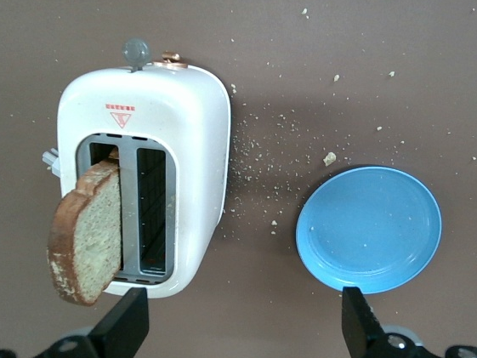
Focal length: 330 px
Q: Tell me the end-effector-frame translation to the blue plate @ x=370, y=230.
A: right: 0.158 metres, down: 0.053 metres and forward: 0.305 metres
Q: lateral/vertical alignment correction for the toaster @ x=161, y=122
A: left: 0.076 metres and up: 0.091 metres
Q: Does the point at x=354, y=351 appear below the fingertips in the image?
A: yes
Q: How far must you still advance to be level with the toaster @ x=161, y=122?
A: 0.114 metres
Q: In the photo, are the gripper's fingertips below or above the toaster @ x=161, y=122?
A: below
